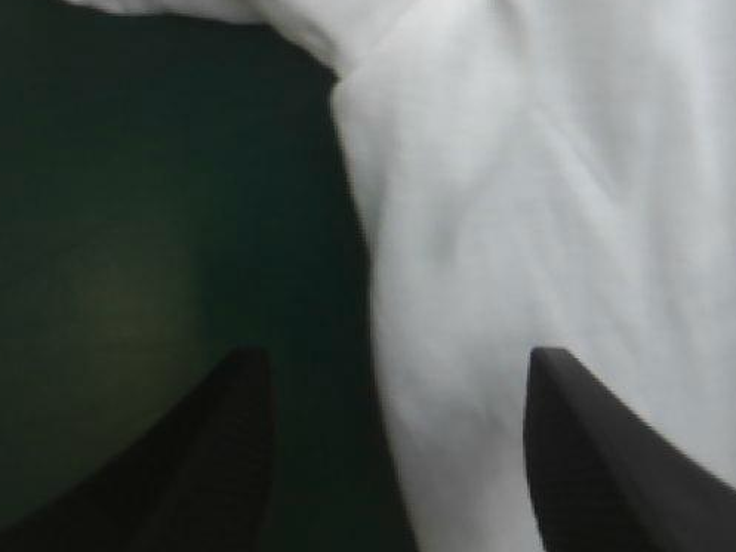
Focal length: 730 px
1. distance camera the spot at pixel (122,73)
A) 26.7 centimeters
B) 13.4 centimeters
B
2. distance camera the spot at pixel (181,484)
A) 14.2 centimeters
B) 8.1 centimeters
B
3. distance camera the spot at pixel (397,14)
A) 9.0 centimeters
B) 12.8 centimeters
B
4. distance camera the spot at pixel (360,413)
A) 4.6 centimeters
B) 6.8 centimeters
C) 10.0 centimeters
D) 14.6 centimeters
D
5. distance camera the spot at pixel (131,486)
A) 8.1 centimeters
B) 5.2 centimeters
A
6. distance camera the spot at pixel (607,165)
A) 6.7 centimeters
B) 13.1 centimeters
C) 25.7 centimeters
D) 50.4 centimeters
B
